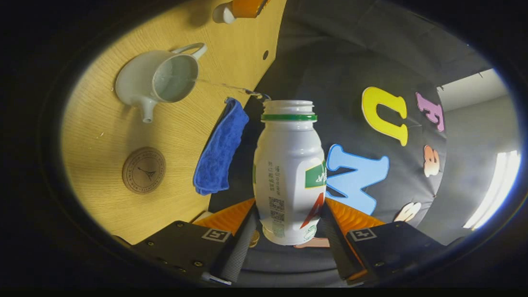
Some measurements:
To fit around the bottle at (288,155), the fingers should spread 5 centimetres.
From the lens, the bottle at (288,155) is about 10 centimetres away.
